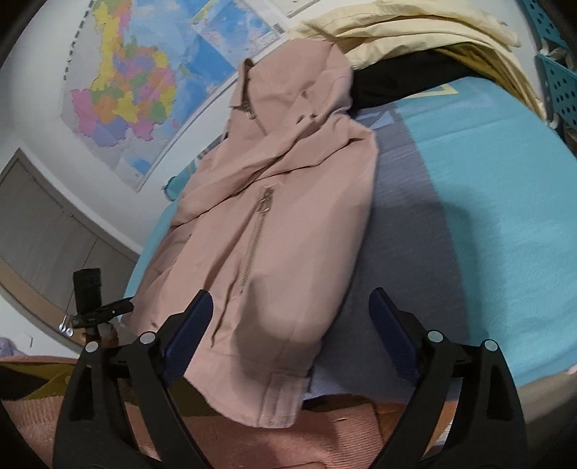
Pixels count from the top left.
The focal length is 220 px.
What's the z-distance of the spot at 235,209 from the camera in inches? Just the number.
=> 11.2
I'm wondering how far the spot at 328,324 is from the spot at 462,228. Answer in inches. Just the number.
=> 4.1
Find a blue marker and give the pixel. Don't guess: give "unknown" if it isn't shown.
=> unknown
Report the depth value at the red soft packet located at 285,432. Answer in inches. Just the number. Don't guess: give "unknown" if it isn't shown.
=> unknown
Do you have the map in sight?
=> yep
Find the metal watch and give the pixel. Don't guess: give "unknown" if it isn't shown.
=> unknown
